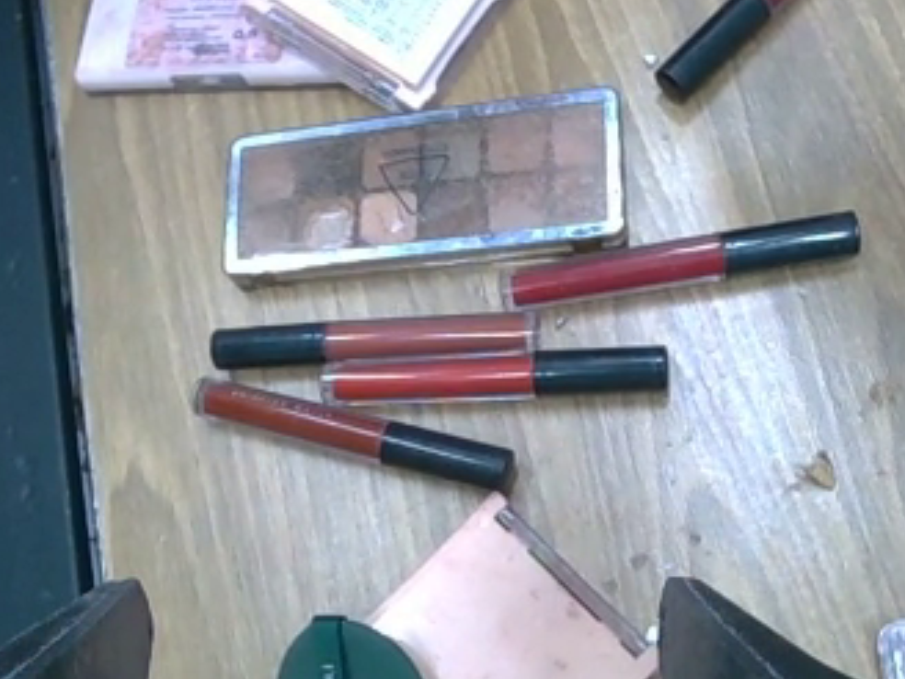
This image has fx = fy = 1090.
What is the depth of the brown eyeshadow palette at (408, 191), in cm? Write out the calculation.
Real size: about 12.8 cm
Endpoints: (228, 214), (623, 165)
Apparent size = sqrt((623 - 228)^2 + (214 - 165)^2) = 398 px
Depth = focal length * real size / apparent size = 1090 * 12.8 / 398 = 35.1 cm
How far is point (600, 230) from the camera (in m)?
0.323
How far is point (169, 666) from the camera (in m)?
0.330
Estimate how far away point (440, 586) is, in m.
0.306
